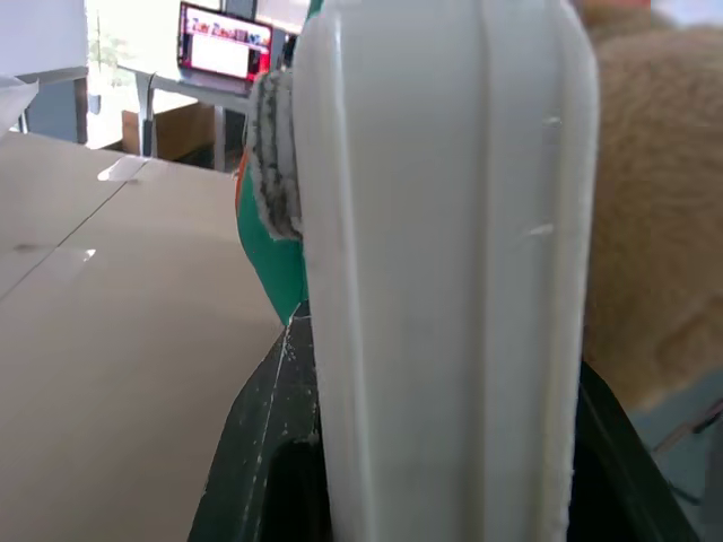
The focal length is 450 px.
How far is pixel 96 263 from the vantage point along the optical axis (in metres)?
0.383

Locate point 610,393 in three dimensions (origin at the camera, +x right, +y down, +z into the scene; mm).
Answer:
(39, 19, 69)

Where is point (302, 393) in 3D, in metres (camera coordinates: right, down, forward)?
(-0.009, 0.018, 0.064)

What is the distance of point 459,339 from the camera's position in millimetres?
57

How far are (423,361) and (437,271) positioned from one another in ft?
0.039

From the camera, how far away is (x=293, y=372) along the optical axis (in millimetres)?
67

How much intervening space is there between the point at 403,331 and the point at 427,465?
0.019 metres

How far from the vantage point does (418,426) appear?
58mm

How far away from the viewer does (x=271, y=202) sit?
2.55 inches

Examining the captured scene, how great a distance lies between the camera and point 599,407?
67mm

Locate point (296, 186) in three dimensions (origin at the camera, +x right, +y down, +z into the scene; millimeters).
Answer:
(-9, -12, 63)

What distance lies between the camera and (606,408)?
67 mm

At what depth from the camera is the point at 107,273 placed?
37.5 centimetres

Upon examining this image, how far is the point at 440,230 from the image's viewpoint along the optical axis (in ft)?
0.186
